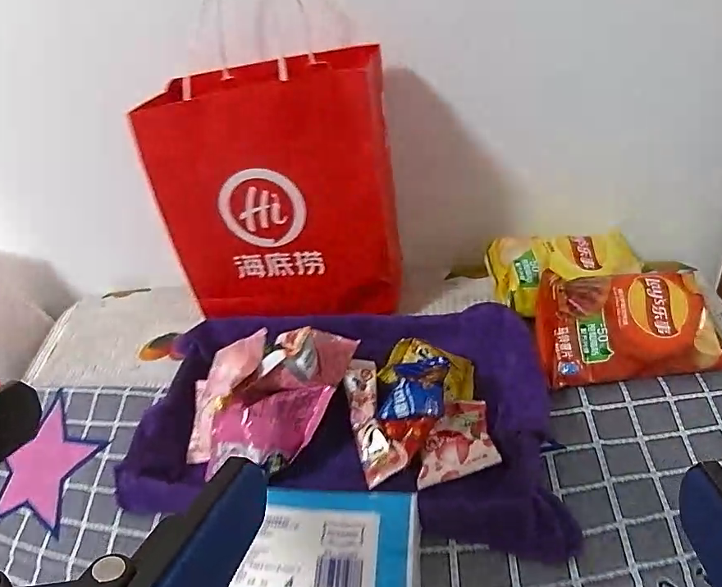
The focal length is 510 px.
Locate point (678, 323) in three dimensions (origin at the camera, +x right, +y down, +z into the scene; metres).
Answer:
(0.292, 0.026, 0.401)

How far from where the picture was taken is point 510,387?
0.403 meters

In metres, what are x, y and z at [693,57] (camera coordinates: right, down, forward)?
(0.355, -0.276, 0.430)

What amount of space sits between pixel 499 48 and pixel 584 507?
17.37 inches

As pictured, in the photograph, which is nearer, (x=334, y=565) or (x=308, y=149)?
(x=334, y=565)

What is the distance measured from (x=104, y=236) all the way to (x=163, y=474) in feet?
1.235

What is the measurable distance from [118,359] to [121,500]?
21.8 centimetres

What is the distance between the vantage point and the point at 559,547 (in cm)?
30.6

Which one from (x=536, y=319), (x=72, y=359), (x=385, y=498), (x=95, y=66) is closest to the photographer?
(x=385, y=498)

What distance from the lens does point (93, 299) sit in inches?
26.59

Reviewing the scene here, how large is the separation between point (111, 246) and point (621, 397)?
651 mm

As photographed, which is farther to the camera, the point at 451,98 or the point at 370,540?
the point at 451,98

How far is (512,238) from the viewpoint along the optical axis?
0.540 m

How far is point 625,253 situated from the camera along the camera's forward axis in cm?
50.6

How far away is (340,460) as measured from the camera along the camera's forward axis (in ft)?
1.338

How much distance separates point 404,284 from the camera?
1.964 ft

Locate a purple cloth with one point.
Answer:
[513, 352]

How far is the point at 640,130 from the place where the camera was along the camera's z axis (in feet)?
1.619

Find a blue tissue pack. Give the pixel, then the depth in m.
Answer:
[324, 557], 0.285 m

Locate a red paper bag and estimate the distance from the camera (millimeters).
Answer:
[275, 196], 449 millimeters
